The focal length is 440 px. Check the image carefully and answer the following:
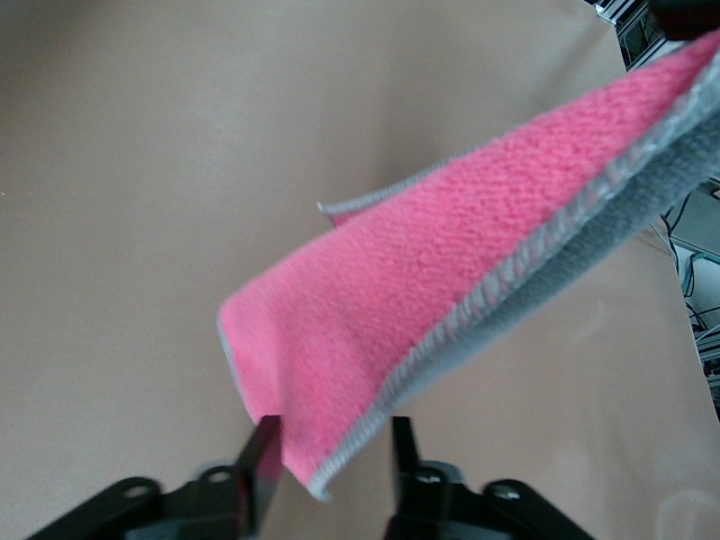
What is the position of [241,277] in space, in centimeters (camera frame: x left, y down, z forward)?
(14.6, 0.3, 52.2)

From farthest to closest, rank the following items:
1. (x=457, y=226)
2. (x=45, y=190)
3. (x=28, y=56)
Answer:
(x=28, y=56), (x=45, y=190), (x=457, y=226)

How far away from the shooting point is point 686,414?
0.69 metres

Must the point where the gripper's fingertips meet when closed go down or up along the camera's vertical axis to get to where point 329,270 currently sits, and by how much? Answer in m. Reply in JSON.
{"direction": "up", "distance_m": 0.064}

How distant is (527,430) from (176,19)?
786 millimetres

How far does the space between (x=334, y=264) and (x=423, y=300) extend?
4.0cm

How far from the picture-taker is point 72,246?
1.529 ft

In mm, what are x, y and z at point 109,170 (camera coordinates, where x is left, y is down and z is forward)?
(304, -125, 518)

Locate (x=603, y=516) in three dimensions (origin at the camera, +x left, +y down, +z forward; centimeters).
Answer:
(-30.9, 31.2, 55.7)

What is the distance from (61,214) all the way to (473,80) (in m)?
0.77

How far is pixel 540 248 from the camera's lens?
0.358 ft

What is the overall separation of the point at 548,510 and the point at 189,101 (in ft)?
2.13

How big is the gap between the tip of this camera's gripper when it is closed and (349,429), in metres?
0.02

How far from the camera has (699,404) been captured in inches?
28.06

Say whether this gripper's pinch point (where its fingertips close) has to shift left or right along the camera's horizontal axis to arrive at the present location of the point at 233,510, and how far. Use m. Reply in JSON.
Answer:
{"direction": "left", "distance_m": 0.018}

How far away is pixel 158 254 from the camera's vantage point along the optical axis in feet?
1.63

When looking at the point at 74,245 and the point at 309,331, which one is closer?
the point at 309,331

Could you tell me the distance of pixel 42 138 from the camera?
504mm

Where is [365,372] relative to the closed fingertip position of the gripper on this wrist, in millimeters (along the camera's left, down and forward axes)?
(-11, -29, -18)

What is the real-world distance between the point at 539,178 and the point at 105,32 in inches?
28.01

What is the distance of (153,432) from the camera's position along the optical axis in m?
0.42

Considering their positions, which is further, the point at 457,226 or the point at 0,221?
the point at 0,221

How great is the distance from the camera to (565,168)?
105 mm

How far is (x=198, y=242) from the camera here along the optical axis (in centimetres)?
52.1

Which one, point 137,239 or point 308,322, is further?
point 137,239

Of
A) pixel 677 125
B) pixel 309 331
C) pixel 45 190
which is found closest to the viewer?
pixel 677 125

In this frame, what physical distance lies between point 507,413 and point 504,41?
2.818 feet
